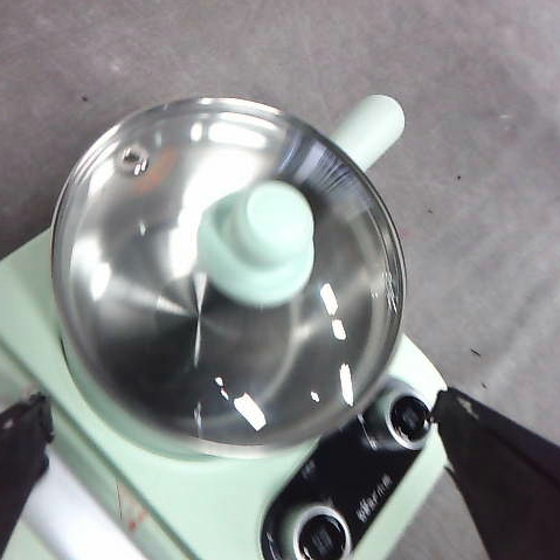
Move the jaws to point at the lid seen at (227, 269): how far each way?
In the plane normal to the approach direction, the tool must move to align with the lid seen at (227, 269) by 0.3 in left and 0.2 in up.
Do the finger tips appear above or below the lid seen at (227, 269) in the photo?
The finger tips appear below the lid seen at (227, 269) in the photo.
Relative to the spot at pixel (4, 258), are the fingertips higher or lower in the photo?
In the photo, the fingertips appear lower than the spot at pixel (4, 258).
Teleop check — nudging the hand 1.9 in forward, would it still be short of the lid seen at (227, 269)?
Yes.
